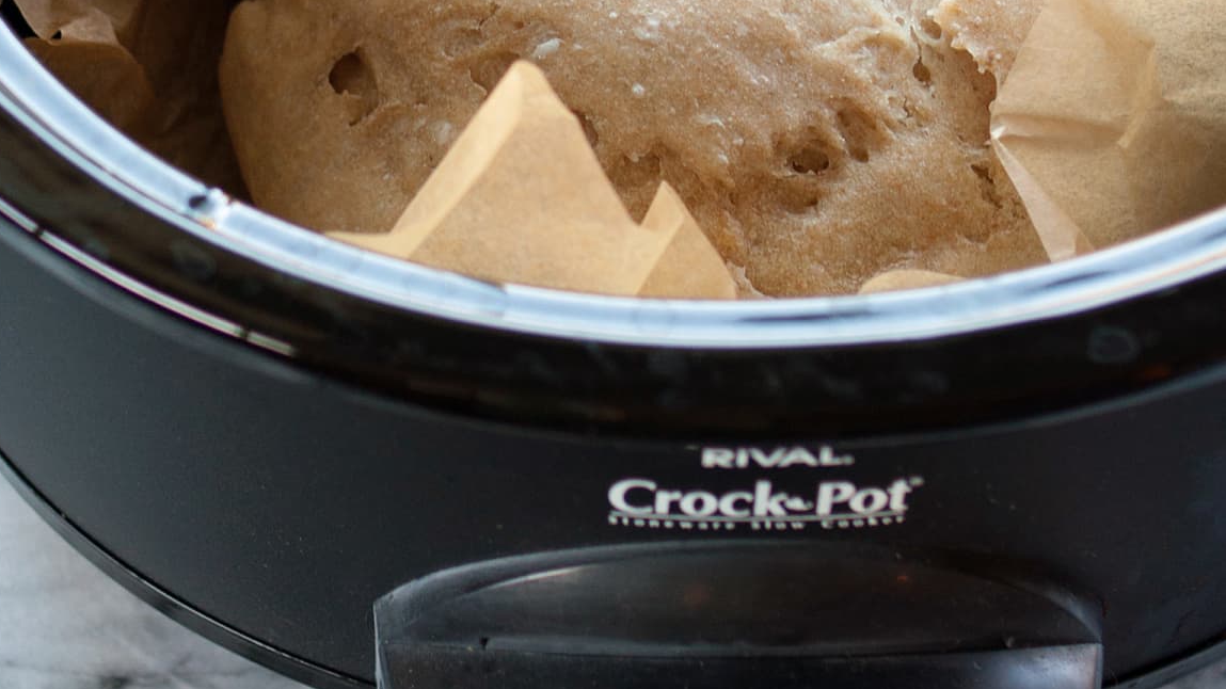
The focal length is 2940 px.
How big is the crock pot logo located at <761, 506> along its longest side? Use cm.
=> 4.8 cm.
